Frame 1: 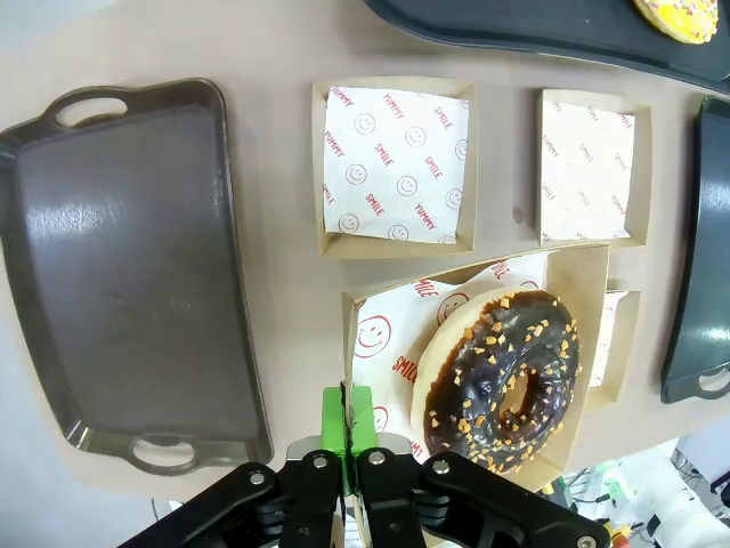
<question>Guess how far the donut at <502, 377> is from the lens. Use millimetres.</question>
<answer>Roughly 164mm</answer>
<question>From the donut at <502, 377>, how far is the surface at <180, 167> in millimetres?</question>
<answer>Roughly 314mm</answer>
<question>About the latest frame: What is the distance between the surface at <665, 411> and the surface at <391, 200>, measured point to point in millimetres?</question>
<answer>Roughly 511mm</answer>
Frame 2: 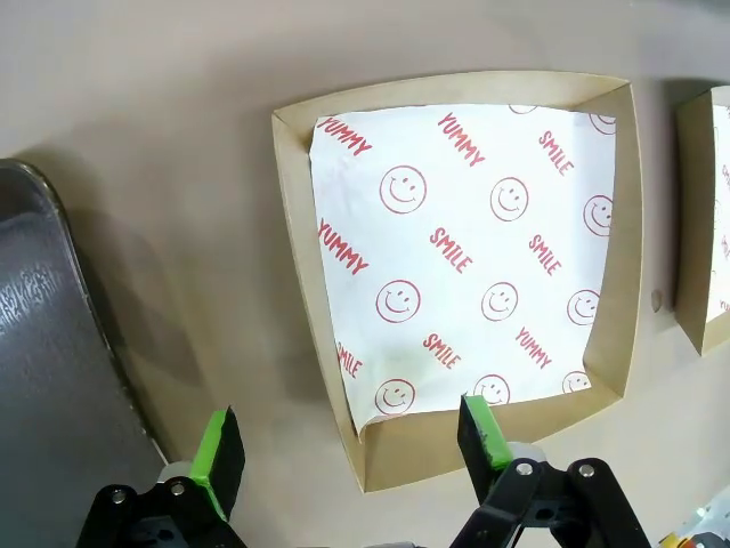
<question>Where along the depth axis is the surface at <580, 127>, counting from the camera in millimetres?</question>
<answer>Roughly 149mm</answer>
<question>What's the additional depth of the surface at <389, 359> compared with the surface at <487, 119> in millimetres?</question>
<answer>Roughly 25mm</answer>
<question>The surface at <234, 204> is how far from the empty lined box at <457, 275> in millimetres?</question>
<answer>Roughly 91mm</answer>
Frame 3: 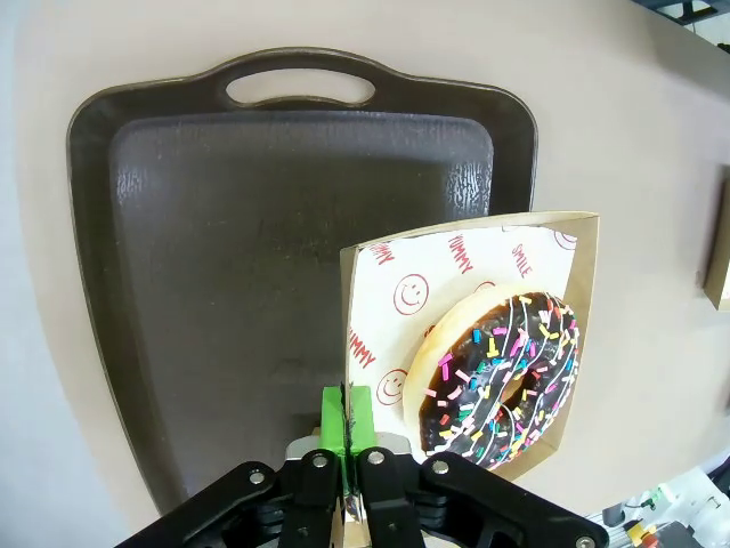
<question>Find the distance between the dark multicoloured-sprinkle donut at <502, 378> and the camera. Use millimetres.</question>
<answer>Roughly 156mm</answer>
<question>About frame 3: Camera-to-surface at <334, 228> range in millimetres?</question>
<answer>Roughly 263mm</answer>
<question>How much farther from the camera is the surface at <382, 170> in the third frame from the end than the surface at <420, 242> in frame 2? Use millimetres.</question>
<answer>193mm</answer>
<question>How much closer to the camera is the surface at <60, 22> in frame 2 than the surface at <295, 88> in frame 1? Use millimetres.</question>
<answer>219mm</answer>
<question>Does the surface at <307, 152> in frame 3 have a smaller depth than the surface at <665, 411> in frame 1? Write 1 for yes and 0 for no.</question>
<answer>1</answer>
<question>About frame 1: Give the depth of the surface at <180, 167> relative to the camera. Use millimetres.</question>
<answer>Roughly 338mm</answer>
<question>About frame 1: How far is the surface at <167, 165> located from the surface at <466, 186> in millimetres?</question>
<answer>Roughly 269mm</answer>
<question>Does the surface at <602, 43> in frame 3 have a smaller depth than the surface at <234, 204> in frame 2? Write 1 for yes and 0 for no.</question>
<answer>0</answer>
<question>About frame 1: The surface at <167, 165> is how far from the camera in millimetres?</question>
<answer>Roughly 337mm</answer>
